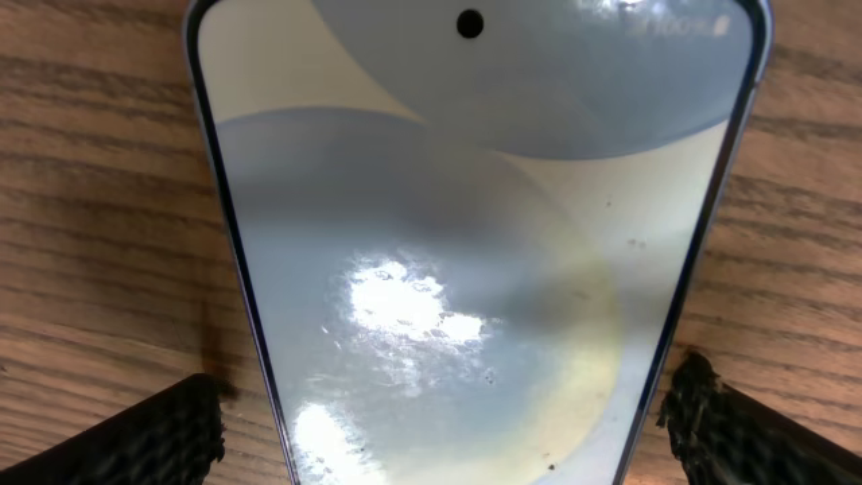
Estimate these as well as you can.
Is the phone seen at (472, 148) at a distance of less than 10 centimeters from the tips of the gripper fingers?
yep

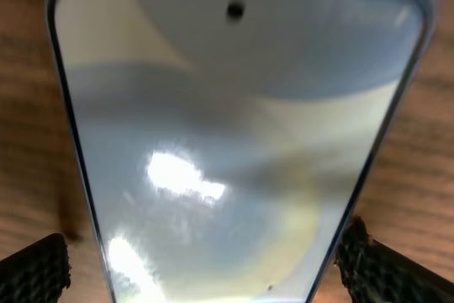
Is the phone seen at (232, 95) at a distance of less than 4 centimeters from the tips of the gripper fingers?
nope

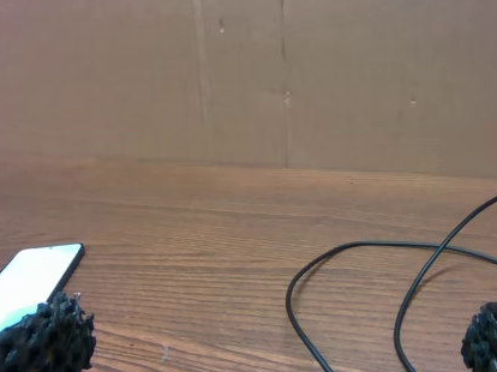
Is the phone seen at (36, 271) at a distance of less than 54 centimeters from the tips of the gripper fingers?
yep

